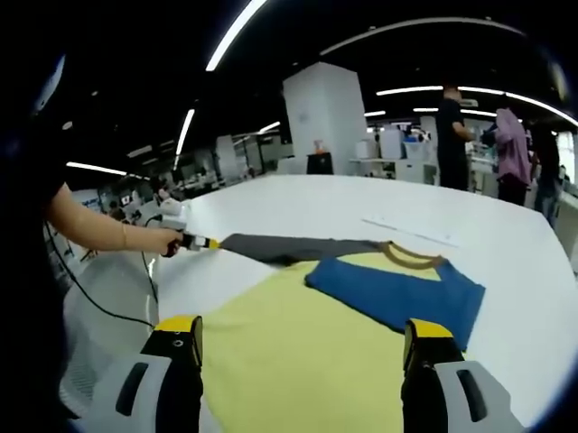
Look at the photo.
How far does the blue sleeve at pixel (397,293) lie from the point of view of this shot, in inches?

about 10.2 in

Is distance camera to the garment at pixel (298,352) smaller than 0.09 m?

no

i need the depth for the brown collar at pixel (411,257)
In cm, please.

about 33.5 cm

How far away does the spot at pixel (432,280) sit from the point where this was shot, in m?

about 0.263 m

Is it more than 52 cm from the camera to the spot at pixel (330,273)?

no

